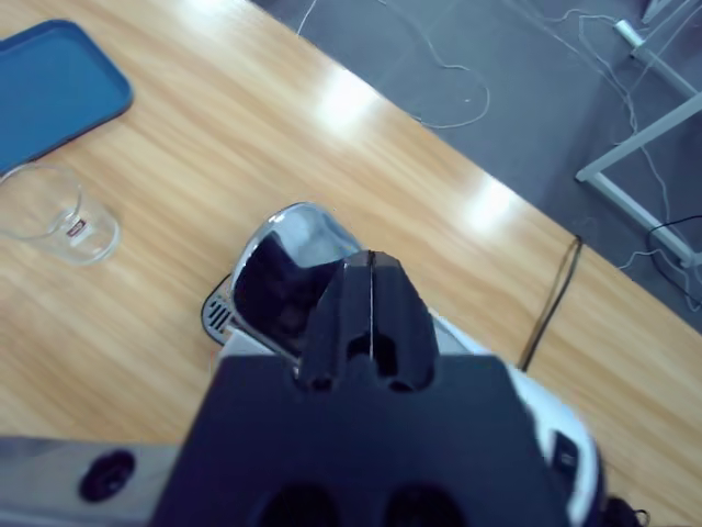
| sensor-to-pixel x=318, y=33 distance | 147.6 cm |
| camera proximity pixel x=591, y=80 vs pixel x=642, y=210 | Pixel x=642, y=210 |
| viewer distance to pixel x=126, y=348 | 32.1 cm |
